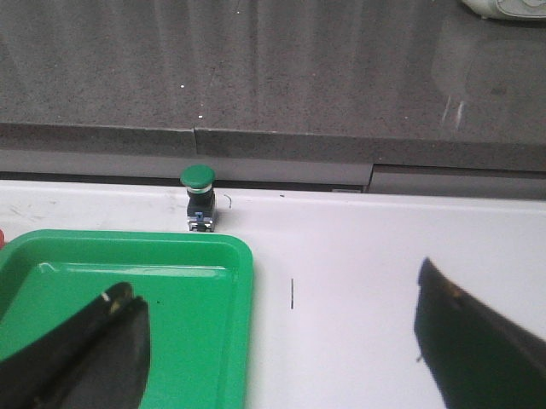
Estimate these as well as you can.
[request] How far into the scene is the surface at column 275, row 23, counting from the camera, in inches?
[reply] 31.1 inches
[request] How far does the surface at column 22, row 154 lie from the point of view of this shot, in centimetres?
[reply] 55.3 centimetres
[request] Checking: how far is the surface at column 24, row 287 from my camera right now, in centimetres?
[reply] 43.8 centimetres
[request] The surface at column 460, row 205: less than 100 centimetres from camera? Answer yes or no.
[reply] Yes
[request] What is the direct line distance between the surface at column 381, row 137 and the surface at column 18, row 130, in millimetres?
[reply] 441 millimetres
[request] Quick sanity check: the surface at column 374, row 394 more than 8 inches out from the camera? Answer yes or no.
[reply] Yes
